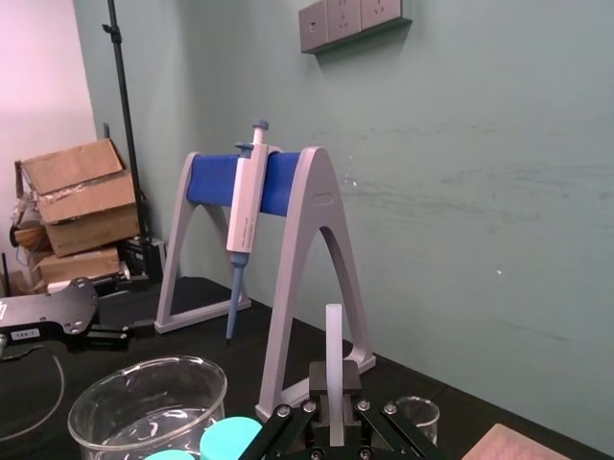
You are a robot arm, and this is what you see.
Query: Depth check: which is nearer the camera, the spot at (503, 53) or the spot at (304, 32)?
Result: The spot at (503, 53).
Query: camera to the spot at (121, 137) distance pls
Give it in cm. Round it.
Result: Approximately 195 centimeters.
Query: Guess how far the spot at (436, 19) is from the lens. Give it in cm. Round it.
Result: Approximately 63 centimeters.
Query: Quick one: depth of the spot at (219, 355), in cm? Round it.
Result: Approximately 52 centimeters.
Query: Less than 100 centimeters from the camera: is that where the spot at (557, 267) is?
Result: Yes.
